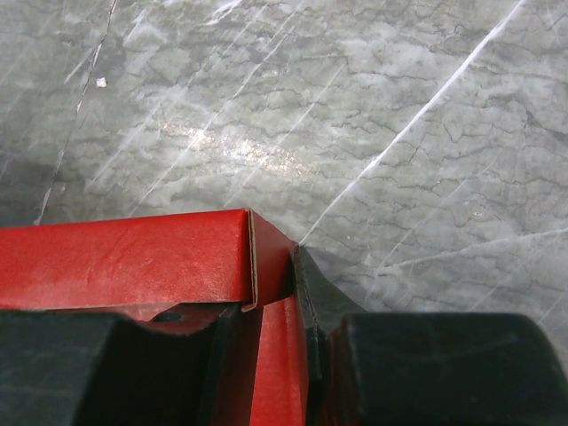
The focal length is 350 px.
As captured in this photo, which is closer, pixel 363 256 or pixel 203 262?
pixel 203 262

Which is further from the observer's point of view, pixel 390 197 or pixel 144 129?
pixel 144 129

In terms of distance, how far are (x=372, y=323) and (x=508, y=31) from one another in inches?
6.85

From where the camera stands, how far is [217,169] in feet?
0.571

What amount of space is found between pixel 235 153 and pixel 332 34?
74mm

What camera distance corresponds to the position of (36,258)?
94mm

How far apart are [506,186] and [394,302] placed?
0.070 meters

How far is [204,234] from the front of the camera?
8.7cm

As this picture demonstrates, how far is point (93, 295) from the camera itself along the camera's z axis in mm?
88

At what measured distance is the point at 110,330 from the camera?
0.037 meters

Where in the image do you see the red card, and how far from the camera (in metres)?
(133, 253), 0.089 metres

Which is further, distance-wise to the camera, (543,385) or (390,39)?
(390,39)

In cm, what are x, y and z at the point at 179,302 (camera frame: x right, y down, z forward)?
(-2.7, 2.2, 8.3)

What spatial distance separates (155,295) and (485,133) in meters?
0.147

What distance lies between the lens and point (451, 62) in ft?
0.513

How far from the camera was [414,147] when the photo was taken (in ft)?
0.517

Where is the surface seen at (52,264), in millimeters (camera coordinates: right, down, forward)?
(-63, 14, 92)

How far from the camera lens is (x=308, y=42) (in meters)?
0.169
